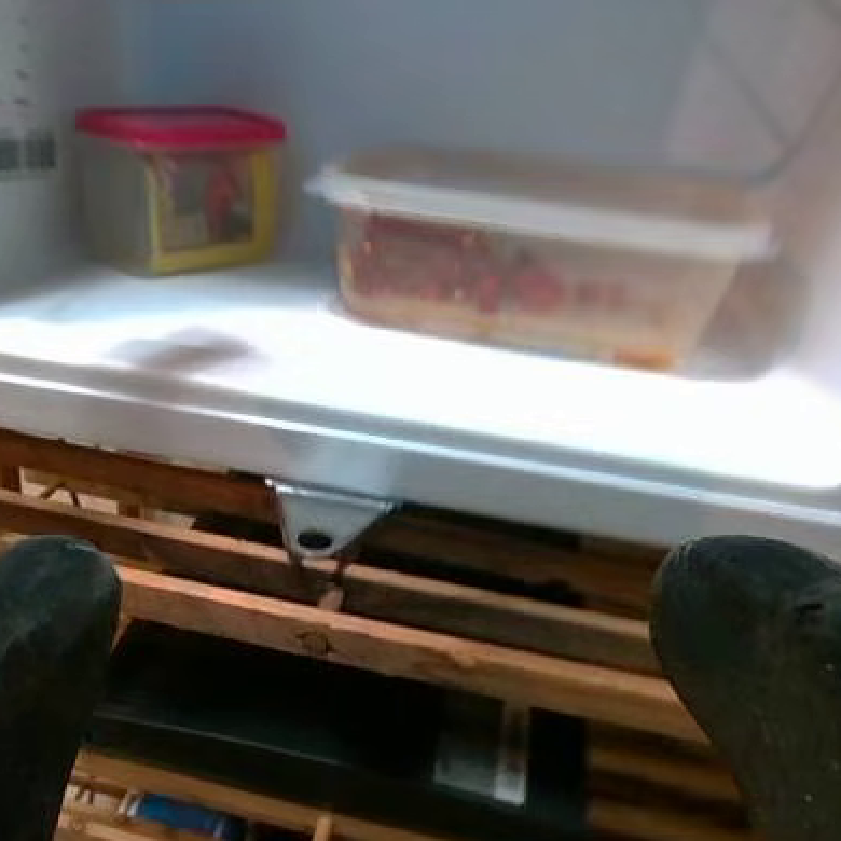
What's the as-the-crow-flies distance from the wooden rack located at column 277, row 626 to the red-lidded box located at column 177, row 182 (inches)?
9.4 inches
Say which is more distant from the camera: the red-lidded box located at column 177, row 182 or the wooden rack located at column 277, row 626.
the red-lidded box
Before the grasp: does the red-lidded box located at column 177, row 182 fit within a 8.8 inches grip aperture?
yes
